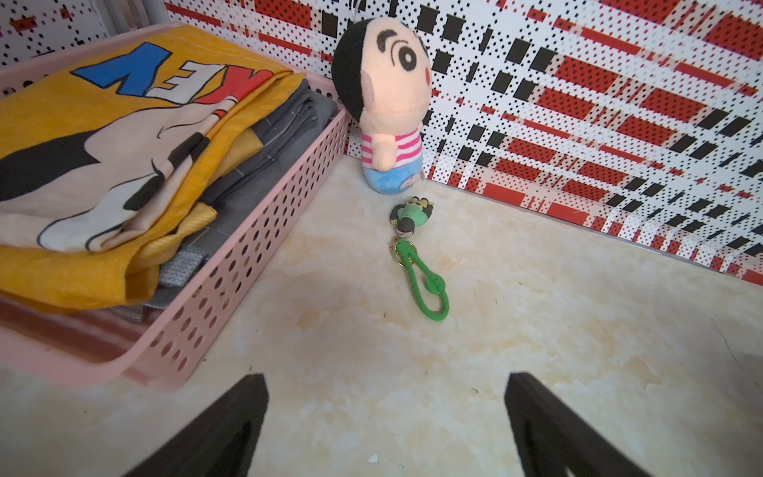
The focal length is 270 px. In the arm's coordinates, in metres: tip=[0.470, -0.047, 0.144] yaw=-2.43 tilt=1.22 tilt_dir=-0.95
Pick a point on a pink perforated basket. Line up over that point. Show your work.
Pink perforated basket: pixel (152, 361)
Going straight down, the gripper lands at: (343, 442)
Error right in the image ~ -0.113 m
Error up in the image ~ 0.024 m
Image right, in the arm's axes = (cos(yaw), sin(yaw)) = (cos(-2.43), sin(-2.43)) = (-0.757, -0.653)
Image up, in the arm's axes = (-sin(yaw), cos(yaw)) = (0.653, -0.757)
Move = error right * image right + error up * image up = -0.113 * (-0.757, -0.653) + 0.024 * (0.653, -0.757) = (0.101, 0.056) m
Goal = tip + move = (0.470, -0.047) + (0.101, 0.056) = (0.571, 0.009) m
Length of the move = sqrt(0.101**2 + 0.056**2) = 0.115 m
Lined up already (within 0.02 m)? 0.115 >= 0.02, so no
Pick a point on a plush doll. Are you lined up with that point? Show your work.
Plush doll: pixel (380, 66)
Going straight down, the gripper lands at: (343, 442)
Error right in the image ~ -0.008 m, after correcting for the viewing angle (in raw pixels, the point is right of the landing spot)
Error up in the image ~ 0.242 m
Image right, in the arm's axes = (cos(yaw), sin(yaw)) = (cos(-2.43), sin(-2.43)) = (-0.757, -0.653)
Image up, in the arm's axes = (-sin(yaw), cos(yaw)) = (0.653, -0.757)
Move = error right * image right + error up * image up = -0.008 * (-0.757, -0.653) + 0.242 * (0.653, -0.757) = (0.164, -0.178) m
Goal = tip + move = (0.470, -0.047) + (0.164, -0.178) = (0.634, -0.225) m
Length of the move = sqrt(0.164**2 + (-0.178)**2) = 0.242 m
Lined up (within 0.02 m)? 0.242 >= 0.02, so no
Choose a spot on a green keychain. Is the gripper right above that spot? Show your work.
Green keychain: pixel (411, 214)
Going straight down, the gripper lands at: (343, 442)
Error right in the image ~ 0.059 m
Error up in the image ~ 0.206 m
Image right, in the arm's axes = (cos(yaw), sin(yaw)) = (cos(-2.43), sin(-2.43)) = (-0.757, -0.653)
Image up, in the arm's axes = (-sin(yaw), cos(yaw)) = (0.653, -0.757)
Move = error right * image right + error up * image up = 0.059 * (-0.757, -0.653) + 0.206 * (0.653, -0.757) = (0.090, -0.194) m
Goal = tip + move = (0.470, -0.047) + (0.090, -0.194) = (0.560, -0.241) m
Length of the move = sqrt(0.090**2 + (-0.194)**2) = 0.214 m
Lined up (within 0.02 m)? 0.214 >= 0.02, so no
